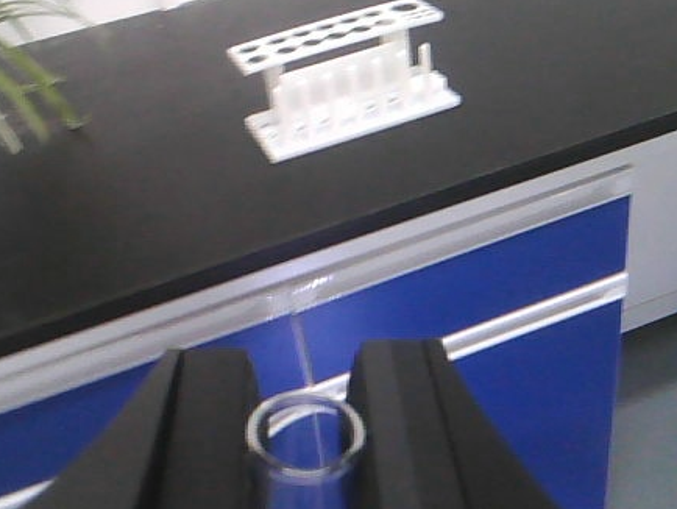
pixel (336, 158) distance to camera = 77 centimetres
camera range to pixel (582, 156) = 75 centimetres
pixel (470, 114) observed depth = 81 centimetres
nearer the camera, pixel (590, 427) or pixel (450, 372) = pixel (450, 372)
